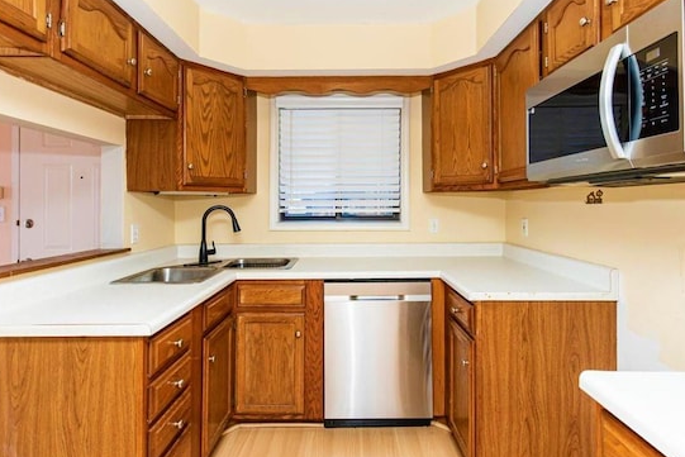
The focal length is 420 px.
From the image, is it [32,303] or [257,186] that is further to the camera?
[257,186]

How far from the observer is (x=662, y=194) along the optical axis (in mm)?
1455

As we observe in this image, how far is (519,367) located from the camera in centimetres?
180

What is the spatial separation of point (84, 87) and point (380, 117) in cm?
183

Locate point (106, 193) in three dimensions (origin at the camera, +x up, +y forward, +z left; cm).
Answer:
(20, 240, 129)

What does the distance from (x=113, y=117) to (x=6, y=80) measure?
730mm

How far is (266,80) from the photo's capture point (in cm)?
267

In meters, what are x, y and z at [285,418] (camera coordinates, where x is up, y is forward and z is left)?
(-1.09, 2.48, 0.32)

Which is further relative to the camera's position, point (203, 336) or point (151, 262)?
point (151, 262)

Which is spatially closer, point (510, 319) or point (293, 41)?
point (510, 319)

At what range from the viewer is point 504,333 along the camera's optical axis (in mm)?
1811

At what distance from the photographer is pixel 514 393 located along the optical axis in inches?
71.2

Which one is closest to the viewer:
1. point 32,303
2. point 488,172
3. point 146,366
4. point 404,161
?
point 146,366

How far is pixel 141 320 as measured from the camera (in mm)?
1444

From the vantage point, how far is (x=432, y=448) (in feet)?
7.42

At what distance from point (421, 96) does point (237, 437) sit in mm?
2447

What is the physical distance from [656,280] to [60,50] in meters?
2.22

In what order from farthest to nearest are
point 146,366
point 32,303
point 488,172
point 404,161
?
point 404,161, point 488,172, point 32,303, point 146,366

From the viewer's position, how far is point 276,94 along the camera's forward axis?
272 centimetres

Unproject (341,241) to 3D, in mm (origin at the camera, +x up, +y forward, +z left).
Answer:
(-89, 3037, 4)

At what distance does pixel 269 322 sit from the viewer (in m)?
2.47

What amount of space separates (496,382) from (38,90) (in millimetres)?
2244

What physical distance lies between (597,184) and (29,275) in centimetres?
221
